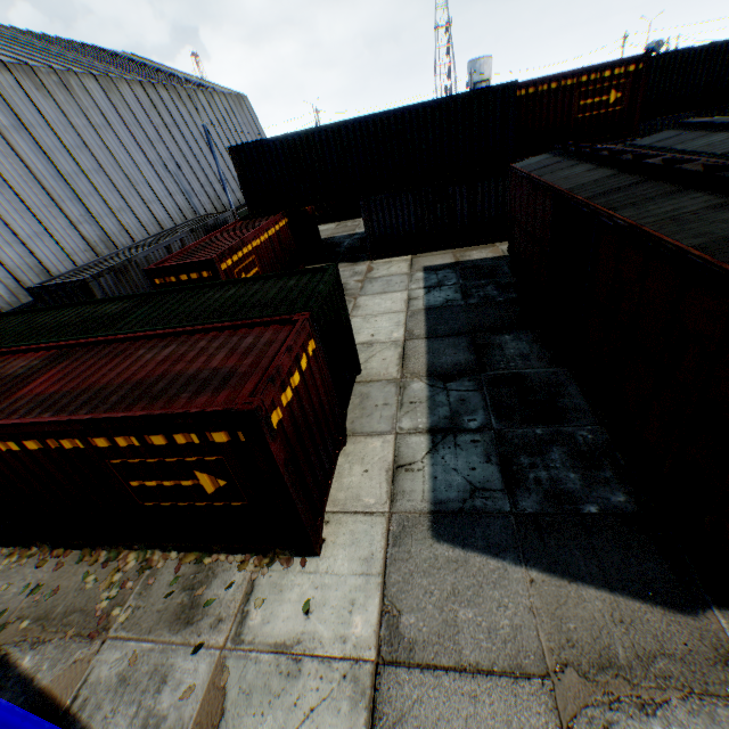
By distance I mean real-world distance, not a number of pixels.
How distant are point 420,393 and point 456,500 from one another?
9.94ft

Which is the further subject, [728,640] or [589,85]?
[589,85]

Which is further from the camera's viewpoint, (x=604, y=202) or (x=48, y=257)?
(x=48, y=257)

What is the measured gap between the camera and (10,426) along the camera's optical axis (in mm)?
4969

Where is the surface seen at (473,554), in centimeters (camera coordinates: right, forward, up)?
(159, 532, -277)

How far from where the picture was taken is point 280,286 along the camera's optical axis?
8133 mm

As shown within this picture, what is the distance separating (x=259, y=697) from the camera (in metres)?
4.37

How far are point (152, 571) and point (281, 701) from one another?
3.14m

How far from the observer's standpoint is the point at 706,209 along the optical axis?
5.07 metres

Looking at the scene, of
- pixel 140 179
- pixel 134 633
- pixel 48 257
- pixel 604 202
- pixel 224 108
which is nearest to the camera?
pixel 134 633

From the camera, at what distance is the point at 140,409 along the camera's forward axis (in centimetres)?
482

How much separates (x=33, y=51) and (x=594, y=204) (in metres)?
32.6

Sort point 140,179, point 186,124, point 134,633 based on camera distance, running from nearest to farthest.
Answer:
point 134,633, point 140,179, point 186,124

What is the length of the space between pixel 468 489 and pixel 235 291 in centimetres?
655

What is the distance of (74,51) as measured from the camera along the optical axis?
91.0 feet

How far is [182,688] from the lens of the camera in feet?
15.1

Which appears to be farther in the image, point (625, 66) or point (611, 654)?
point (625, 66)

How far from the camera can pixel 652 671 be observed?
155 inches

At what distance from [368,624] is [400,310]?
970cm

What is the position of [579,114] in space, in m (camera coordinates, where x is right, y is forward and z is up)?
(9.50, 16.12, 11.06)

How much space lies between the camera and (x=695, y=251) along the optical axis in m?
4.27

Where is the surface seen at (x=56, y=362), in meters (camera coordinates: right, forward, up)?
(-5.73, 6.78, 0.03)

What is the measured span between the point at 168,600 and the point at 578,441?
7.34 metres
